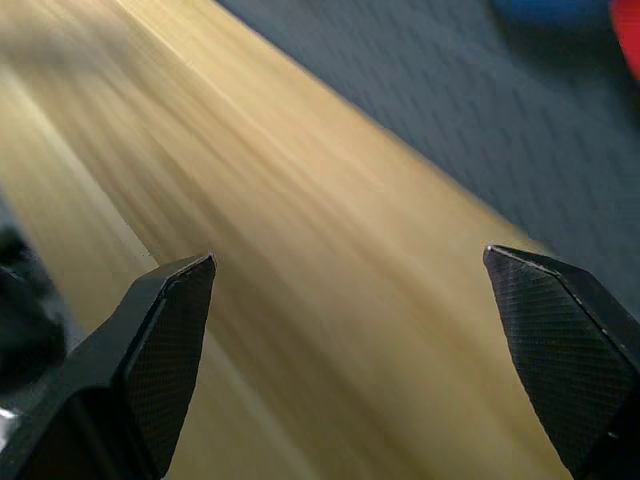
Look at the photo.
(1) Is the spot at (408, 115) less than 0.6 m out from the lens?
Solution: yep
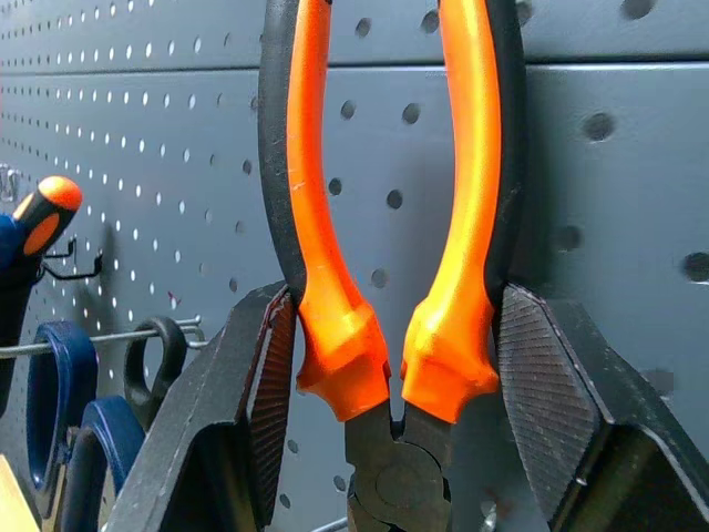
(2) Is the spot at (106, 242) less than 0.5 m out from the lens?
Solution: yep
